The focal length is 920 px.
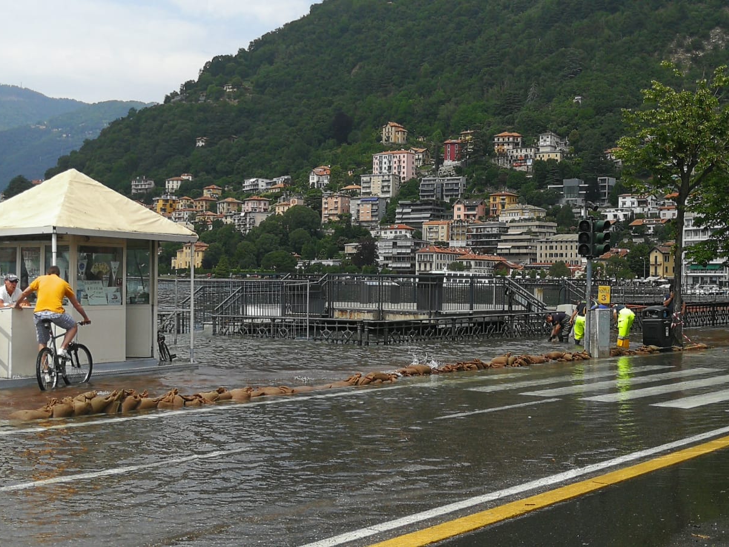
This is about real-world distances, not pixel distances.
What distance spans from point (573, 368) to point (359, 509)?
455 inches

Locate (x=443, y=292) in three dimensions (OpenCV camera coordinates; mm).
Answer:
(2442, 600, 28242)

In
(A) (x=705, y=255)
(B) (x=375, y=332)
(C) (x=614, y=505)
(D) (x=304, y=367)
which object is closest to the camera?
(C) (x=614, y=505)

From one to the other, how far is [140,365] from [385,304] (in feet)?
42.1

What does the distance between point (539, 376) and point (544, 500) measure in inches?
361

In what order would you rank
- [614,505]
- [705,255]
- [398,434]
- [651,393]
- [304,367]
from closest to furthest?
[614,505], [398,434], [651,393], [304,367], [705,255]

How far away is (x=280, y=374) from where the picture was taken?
54.0 feet

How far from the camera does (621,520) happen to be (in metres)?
6.16

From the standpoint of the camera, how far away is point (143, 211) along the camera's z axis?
16.1 m

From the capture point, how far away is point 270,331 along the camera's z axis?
28071 millimetres

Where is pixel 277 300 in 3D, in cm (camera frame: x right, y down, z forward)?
(-273, 83, 2863)

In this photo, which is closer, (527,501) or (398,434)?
(527,501)

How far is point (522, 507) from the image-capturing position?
6520 millimetres

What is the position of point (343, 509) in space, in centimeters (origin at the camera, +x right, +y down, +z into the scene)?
(-15, 167, 649)

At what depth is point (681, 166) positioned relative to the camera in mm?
28747

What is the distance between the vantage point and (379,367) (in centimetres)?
1806

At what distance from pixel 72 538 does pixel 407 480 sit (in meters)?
2.75

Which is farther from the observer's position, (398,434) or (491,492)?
(398,434)

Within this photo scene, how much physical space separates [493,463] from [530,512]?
1751 millimetres

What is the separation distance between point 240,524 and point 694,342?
21.5 m

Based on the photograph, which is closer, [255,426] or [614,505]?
[614,505]

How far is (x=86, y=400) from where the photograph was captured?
11.1 meters

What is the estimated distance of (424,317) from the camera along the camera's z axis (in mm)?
27690
